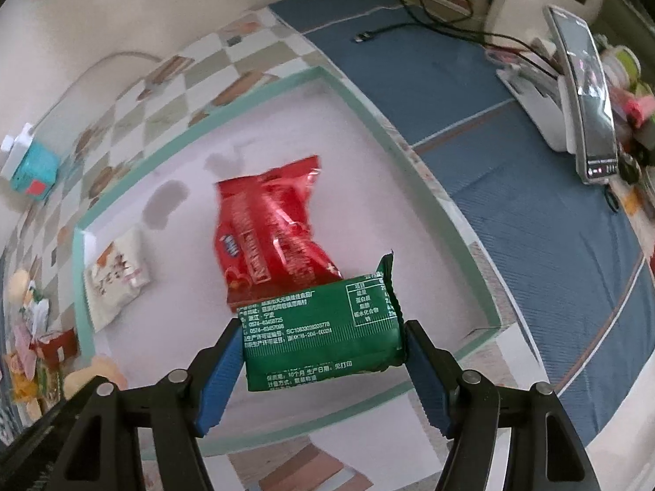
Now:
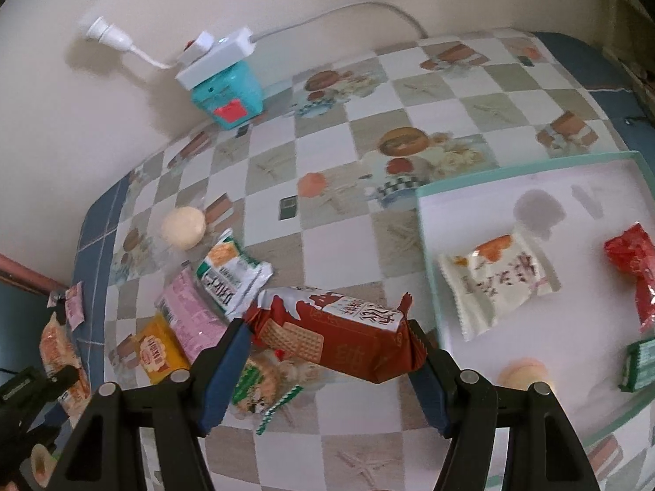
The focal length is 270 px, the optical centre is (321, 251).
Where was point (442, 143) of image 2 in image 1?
[118, 172]
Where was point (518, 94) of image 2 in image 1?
[198, 85]
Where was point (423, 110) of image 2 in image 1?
[120, 145]
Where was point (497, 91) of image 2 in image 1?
[179, 93]
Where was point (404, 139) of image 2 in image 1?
[101, 179]
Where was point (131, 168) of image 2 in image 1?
[4, 244]
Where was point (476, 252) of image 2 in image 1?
[96, 263]
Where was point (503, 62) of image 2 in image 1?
[206, 56]
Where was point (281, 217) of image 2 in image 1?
[51, 264]
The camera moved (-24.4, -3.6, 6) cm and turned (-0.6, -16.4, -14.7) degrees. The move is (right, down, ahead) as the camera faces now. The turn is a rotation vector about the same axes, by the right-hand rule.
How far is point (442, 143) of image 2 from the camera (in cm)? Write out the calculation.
Match in image 1: (118, 172)
Lens distortion: too large to triangulate
Estimated depth ≈ 22.5 cm
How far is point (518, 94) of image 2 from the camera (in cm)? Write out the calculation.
Match in image 1: (198, 85)
Lens distortion: too large to triangulate
Estimated depth ≈ 20.9 cm
